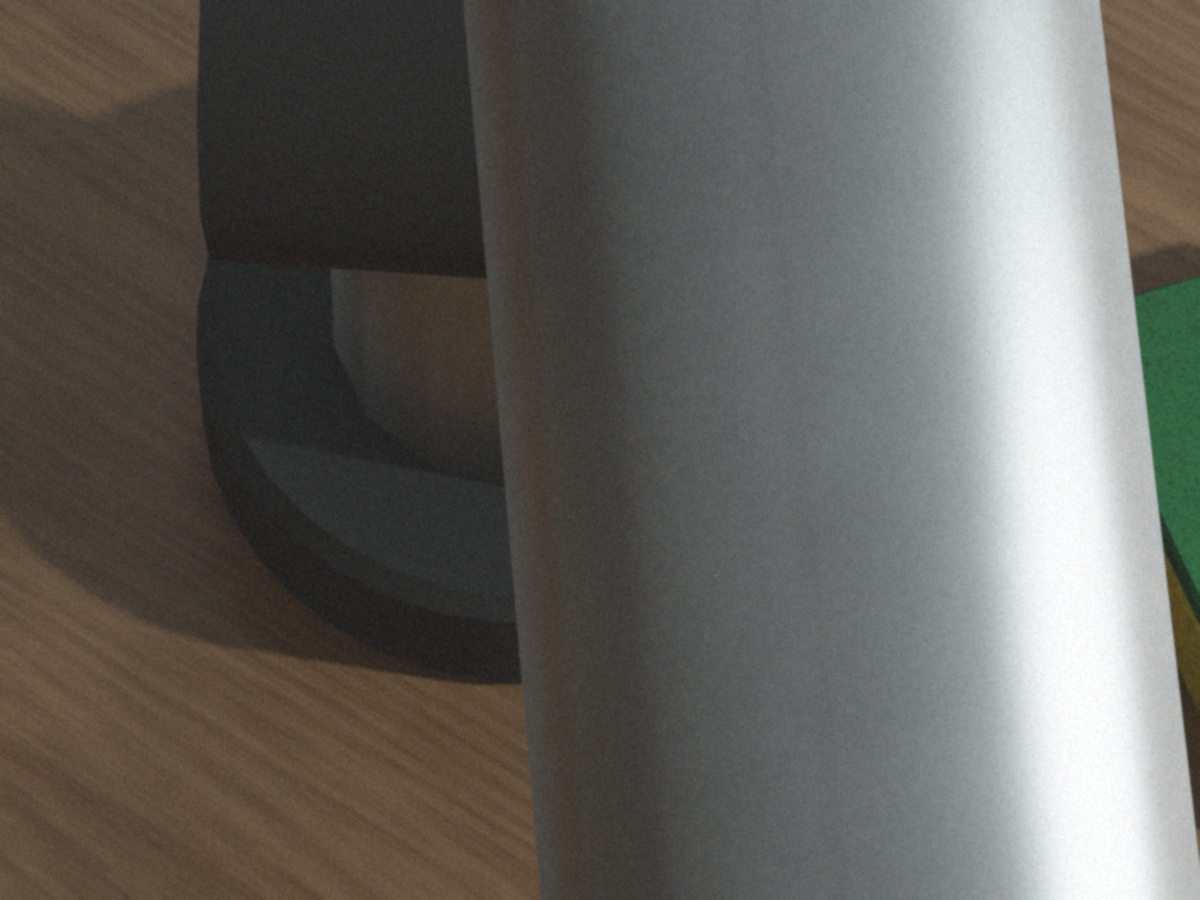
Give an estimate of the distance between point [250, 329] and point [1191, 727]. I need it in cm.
21.1
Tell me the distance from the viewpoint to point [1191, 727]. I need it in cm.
82.9
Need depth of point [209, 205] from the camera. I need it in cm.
70.2
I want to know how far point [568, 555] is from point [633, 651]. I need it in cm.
1.6
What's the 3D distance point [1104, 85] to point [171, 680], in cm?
37.9
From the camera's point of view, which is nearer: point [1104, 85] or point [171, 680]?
point [1104, 85]
